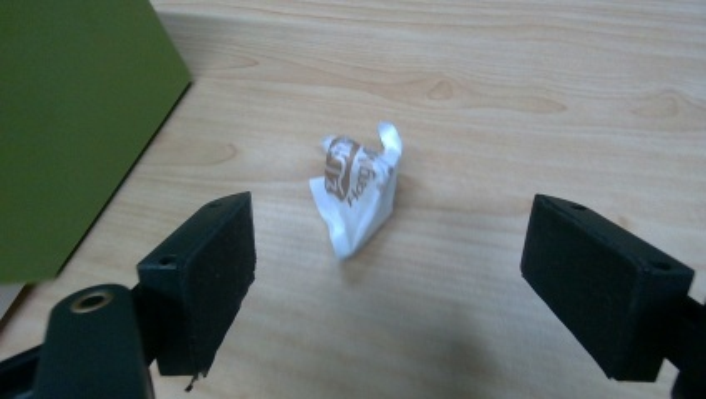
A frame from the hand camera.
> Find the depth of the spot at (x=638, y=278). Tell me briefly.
It's 63 millimeters away.
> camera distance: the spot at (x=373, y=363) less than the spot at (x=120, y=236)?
yes
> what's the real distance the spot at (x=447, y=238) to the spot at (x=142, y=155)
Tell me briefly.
Roughly 148 millimeters in a straight line.
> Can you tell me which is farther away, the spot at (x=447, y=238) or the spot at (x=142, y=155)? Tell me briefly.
My answer is the spot at (x=142, y=155).
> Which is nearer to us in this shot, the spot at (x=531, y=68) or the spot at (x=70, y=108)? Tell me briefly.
Going with the spot at (x=70, y=108).
